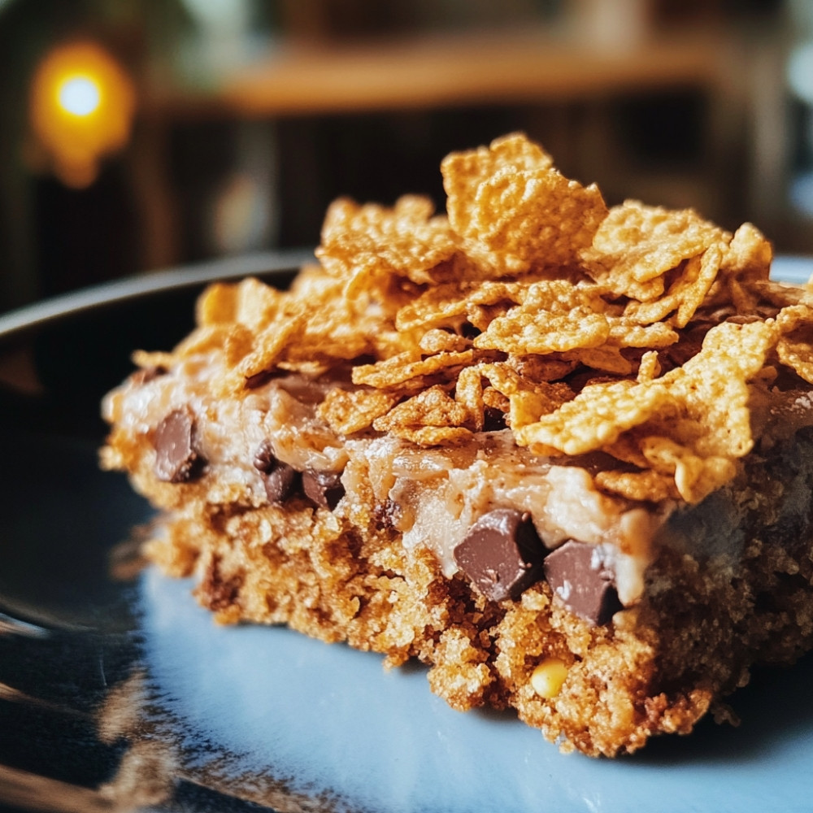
From the lens, the glowing lamp is about 173 cm away.
A gripper closing on the glowing lamp needs an opening of about 12 cm.
From the viewpoint of this photo, the wooden shelf is 185 cm away.
